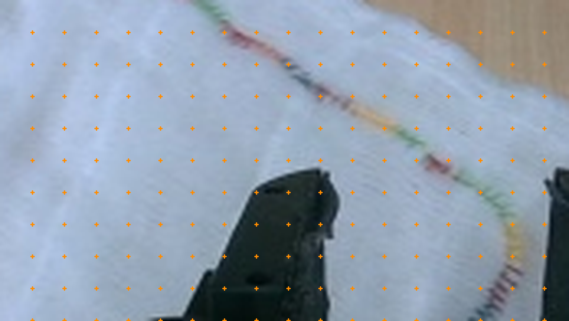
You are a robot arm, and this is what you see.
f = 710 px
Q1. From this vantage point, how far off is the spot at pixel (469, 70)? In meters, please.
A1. 0.18

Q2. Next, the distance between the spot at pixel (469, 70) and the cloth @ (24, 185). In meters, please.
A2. 0.12

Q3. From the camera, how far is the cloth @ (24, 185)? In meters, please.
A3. 0.19

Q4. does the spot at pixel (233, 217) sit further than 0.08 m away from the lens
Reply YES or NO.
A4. YES

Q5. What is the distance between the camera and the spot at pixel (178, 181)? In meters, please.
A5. 0.18

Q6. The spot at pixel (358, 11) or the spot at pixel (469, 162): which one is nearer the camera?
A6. spot at pixel (469, 162)

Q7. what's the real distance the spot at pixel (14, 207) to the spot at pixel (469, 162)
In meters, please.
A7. 0.11

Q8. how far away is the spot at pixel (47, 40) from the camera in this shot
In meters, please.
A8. 0.21

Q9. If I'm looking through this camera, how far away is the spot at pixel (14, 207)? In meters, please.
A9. 0.19

